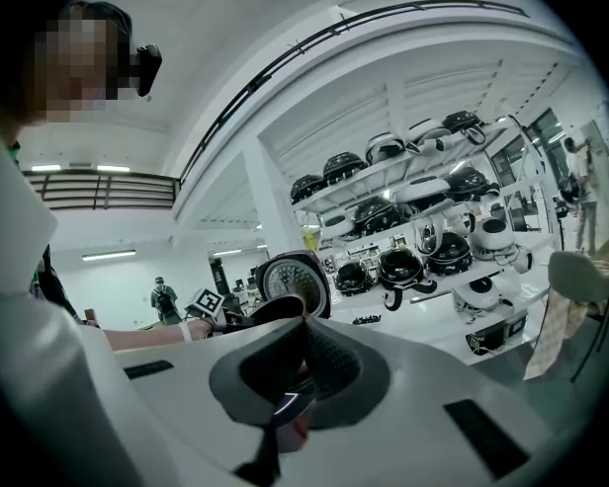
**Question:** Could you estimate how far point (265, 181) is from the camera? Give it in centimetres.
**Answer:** Somewhere near 117.2 cm.

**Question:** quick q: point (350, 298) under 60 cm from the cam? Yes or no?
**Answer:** no

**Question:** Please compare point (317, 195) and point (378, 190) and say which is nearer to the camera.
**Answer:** It looks like point (317, 195) is nearer.

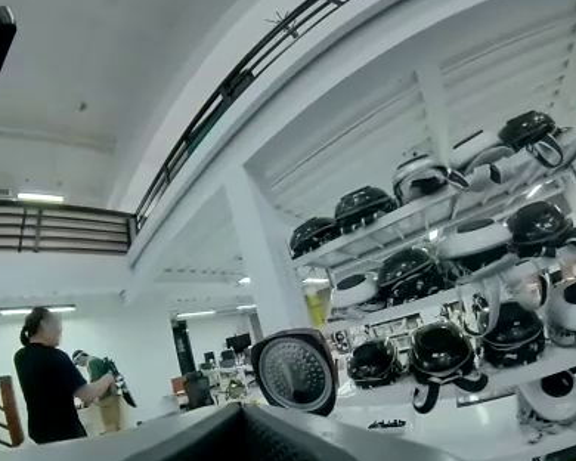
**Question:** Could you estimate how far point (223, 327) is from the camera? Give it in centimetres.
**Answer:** Somewhere near 654.8 cm.

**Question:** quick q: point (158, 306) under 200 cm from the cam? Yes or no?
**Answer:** no

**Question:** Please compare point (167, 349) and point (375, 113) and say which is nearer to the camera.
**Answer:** It looks like point (375, 113) is nearer.

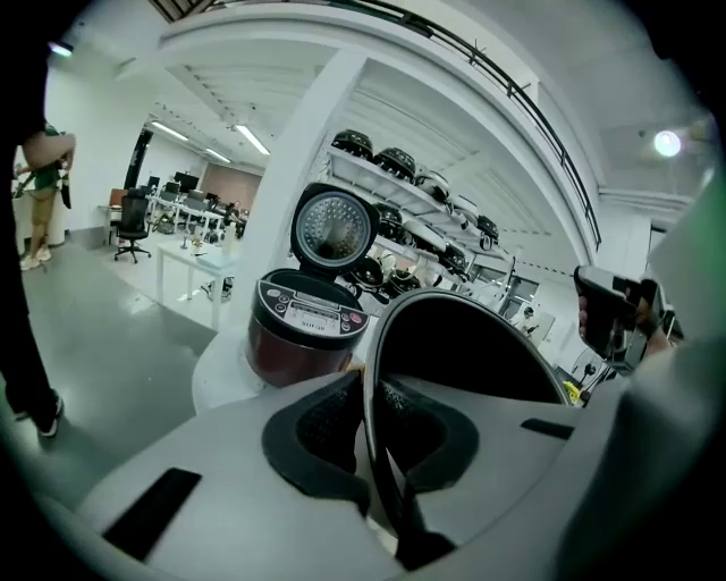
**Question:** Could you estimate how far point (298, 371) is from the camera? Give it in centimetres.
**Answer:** Somewhere near 25.7 cm.

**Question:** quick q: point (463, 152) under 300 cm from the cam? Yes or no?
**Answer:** yes

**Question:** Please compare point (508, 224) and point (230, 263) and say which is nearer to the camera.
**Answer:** It looks like point (230, 263) is nearer.

